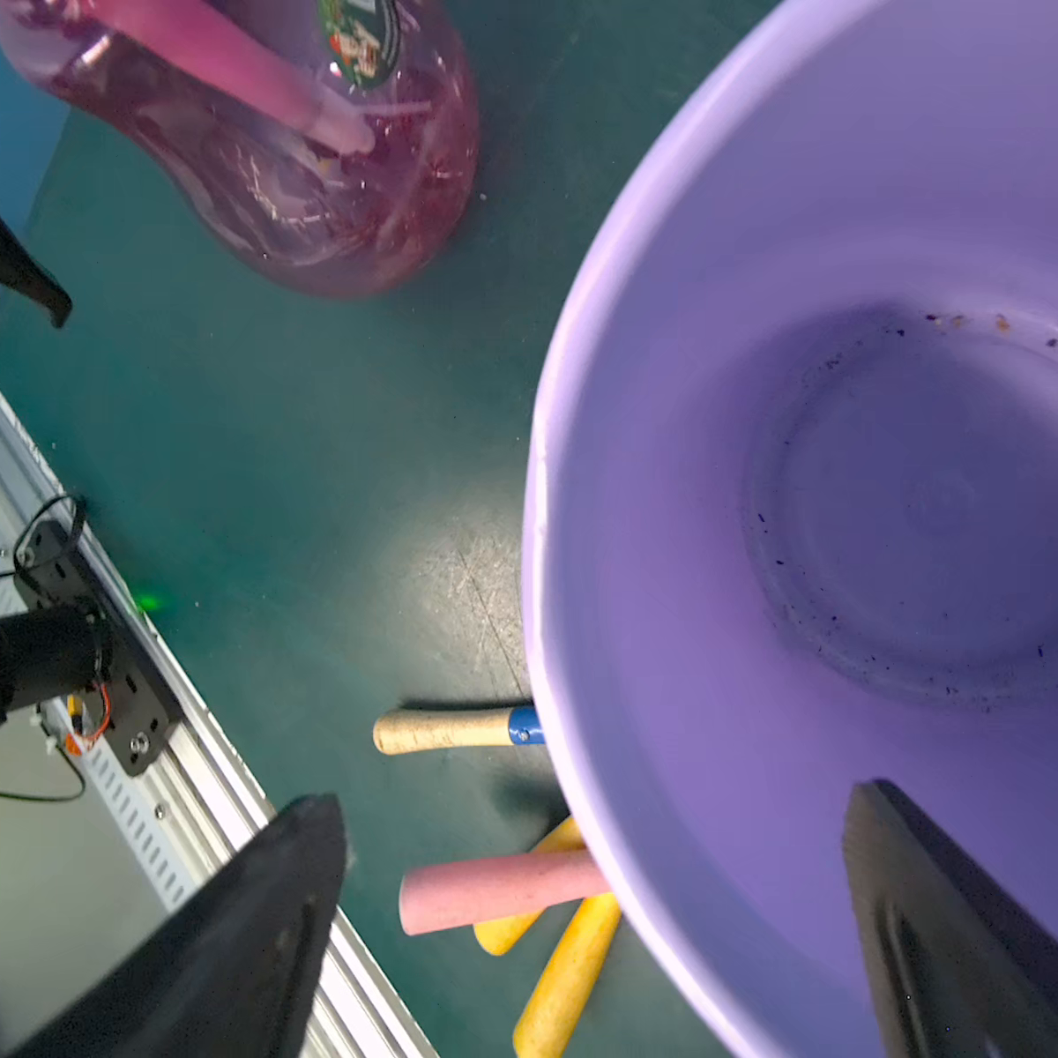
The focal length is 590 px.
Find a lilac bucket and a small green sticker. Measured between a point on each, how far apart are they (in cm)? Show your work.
Lilac bucket: at (967, 519), depth ~ 24.2 cm
Small green sticker: at (356, 49), depth ~ 21.4 cm
Offset across the image ~ 28.8 cm
Depth offset = 24.2 - 21.4 = 2.8 cm
Total distance = sqrt(offset across the image**2 + depth offset**2) = sqrt(28.8**2 + 2.8**2) = 28.9 cm
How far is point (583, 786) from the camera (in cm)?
11.3
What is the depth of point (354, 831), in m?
0.372
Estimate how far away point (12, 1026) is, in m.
0.528
